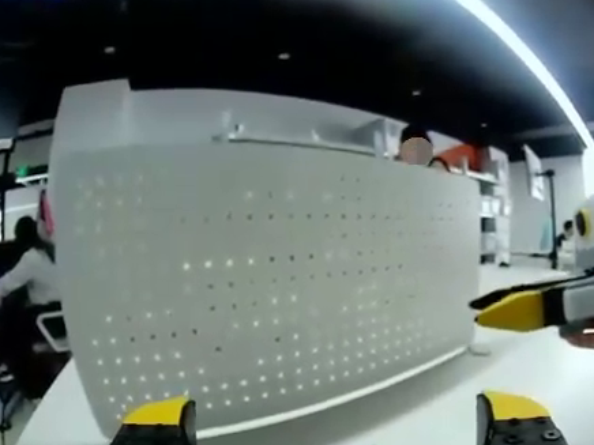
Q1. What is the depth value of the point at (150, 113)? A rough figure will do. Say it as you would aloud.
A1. Two thousand four hundred eighty millimetres.

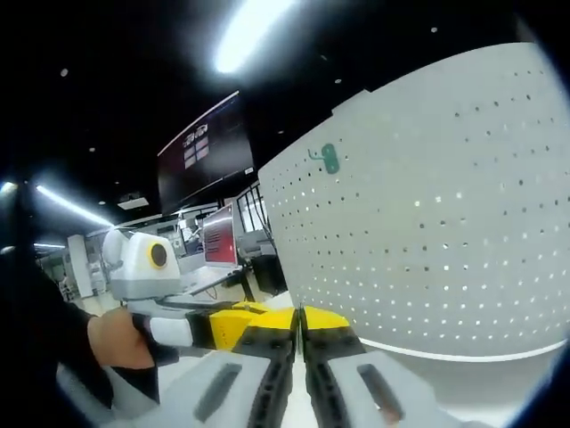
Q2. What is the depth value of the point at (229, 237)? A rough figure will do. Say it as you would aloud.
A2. Six hundred ninety-three millimetres.

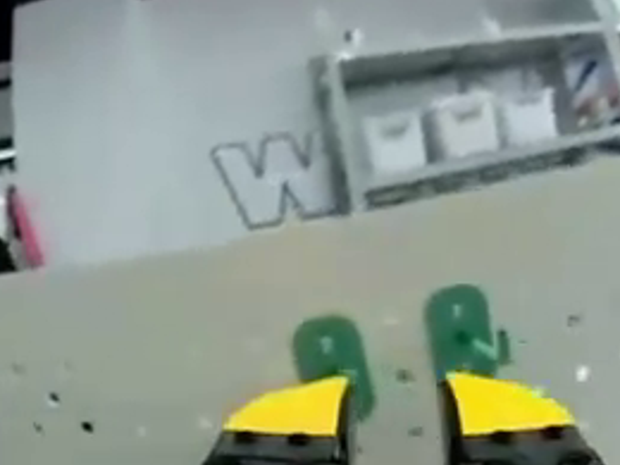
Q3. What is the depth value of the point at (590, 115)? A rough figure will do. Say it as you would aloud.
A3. Two thousand five hundred seventy-five millimetres.

